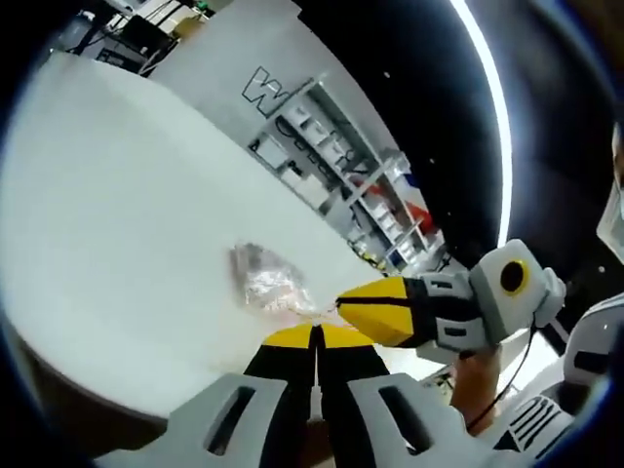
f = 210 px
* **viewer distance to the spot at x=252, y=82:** 2.056 metres
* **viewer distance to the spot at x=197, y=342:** 0.080 metres
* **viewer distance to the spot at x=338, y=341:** 0.083 metres
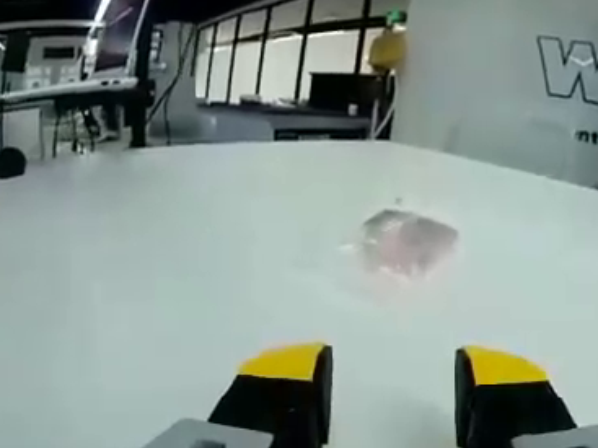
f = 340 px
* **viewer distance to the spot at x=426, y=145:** 2.591 metres
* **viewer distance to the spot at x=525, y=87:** 1.955 metres
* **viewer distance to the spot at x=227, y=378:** 0.141 metres
